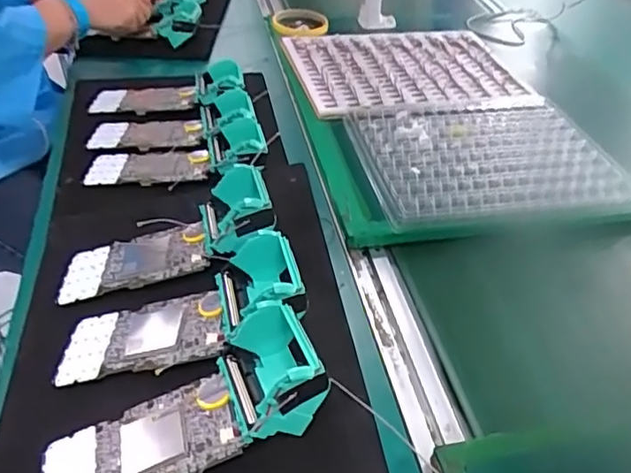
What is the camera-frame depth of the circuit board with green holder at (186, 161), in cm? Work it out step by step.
Edges: (82, 184), (264, 136)
Real span across the line of sight ≈ 20.5 cm
Span in the image = √((264 − 82)² + (184 − 136)²) = 188 px
Focal length ≈ 570 px
Depth = focal length × real span ÷ span in the image = 570 × 20.5 ÷ 188 = 62.2 cm
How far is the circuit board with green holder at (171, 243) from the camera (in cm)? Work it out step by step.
Edges: (57, 304), (266, 188)
Real span across the line of sight ≈ 19.7 cm
Span in the image = √((266 − 57)² + (304 − 188)²) = 239 px
Depth = focal length × real span ÷ span in the image = 570 × 19.7 ÷ 239 = 47.0 cm
